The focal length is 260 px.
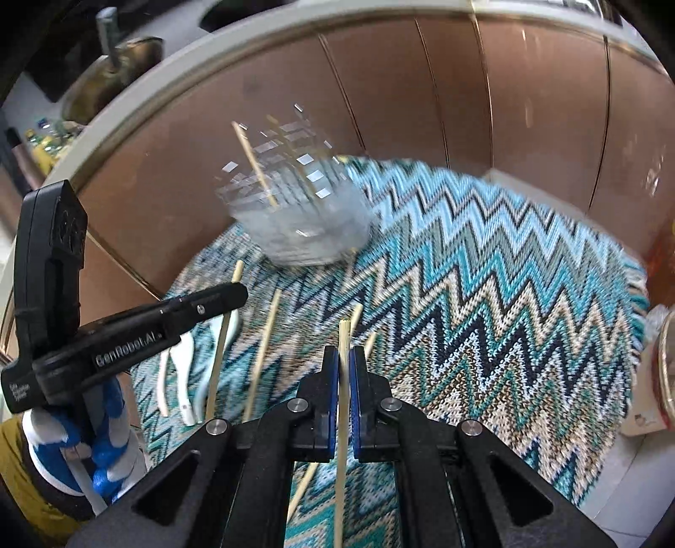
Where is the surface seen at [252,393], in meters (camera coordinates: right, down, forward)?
(-0.090, 0.106, 0.232)

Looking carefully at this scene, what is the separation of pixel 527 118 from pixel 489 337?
2.835ft

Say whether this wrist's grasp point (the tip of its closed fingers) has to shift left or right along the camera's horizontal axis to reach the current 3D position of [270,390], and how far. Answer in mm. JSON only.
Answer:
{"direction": "left", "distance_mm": 71}

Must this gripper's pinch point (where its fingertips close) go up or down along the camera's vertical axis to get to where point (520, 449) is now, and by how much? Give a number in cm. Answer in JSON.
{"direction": "down", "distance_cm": 8.1}

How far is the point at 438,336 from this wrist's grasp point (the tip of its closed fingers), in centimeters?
11.3

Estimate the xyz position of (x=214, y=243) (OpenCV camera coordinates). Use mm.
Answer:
(-235, -79, 428)

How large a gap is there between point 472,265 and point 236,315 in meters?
0.27

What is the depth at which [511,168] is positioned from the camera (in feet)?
2.58

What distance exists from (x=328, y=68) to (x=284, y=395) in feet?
1.81

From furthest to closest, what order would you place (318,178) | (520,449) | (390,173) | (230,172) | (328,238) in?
(230,172) > (390,173) > (328,238) > (318,178) > (520,449)

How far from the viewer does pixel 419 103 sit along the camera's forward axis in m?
0.53

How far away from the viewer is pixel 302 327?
0.26 m

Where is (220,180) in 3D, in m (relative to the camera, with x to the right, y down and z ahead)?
(-0.222, -0.193, 0.407)

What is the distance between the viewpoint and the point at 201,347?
29.1 centimetres

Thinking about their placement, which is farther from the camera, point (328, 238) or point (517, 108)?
point (517, 108)

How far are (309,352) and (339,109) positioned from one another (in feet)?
1.56

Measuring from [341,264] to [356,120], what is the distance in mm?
388

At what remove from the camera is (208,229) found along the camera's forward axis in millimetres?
444

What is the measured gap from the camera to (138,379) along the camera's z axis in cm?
30.1

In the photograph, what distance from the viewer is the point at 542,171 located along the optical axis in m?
0.66

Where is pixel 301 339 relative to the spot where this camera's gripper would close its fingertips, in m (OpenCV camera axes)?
(-0.042, 0.016, 0.122)

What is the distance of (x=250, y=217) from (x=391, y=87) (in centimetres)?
49.1

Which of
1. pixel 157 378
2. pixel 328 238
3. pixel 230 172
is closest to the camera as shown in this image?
pixel 328 238

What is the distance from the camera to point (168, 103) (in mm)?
269

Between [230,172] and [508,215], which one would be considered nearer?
[508,215]

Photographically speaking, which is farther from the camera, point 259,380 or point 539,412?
point 259,380

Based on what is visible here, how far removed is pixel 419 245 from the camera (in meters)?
0.27
